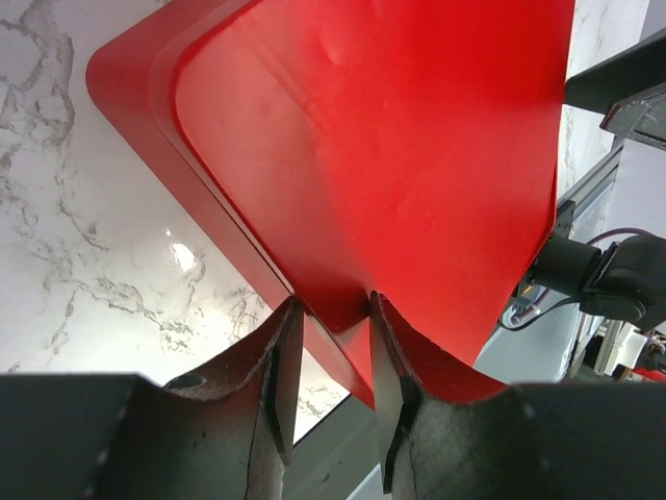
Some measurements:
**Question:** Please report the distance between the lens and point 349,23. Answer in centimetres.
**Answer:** 10.1 centimetres

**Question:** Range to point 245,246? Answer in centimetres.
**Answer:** 13.4 centimetres

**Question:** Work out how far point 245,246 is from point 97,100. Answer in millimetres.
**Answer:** 66 millimetres

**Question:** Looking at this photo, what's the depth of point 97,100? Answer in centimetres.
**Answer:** 13.0 centimetres

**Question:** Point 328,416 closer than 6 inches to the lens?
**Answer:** no

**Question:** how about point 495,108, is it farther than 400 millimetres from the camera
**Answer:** no

